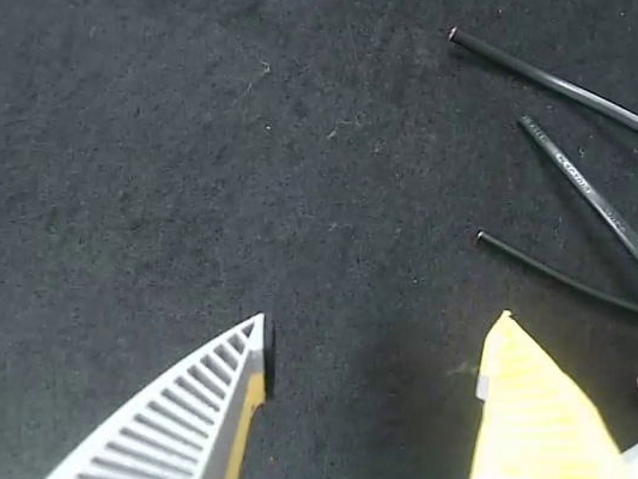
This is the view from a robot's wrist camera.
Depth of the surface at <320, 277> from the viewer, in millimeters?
183 millimeters.

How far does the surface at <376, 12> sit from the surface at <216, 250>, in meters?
0.109 meters.

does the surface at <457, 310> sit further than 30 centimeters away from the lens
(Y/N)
N.

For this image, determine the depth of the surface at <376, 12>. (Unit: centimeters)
20.8 centimeters.

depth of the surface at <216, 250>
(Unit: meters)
0.185 meters.

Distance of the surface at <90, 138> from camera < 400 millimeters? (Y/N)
Y.

